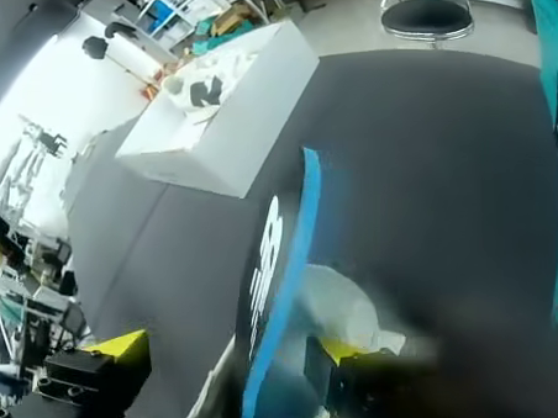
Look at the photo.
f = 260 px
1. The point at (357, 282) — depth in metres?
0.206m.
2. Estimate depth: the point at (214, 175). Give it in metres.
0.302m.
3. Work out how much farther the point at (57, 184) lies from the camera than the point at (184, 375) does. Give it in metres.
2.652m.
4. Checking: how far is the point at (154, 75) from my camera right now in metres?
3.978m.
5. the camera and the point at (284, 112) less than 0.9m apart? Answer yes or no.
Yes.
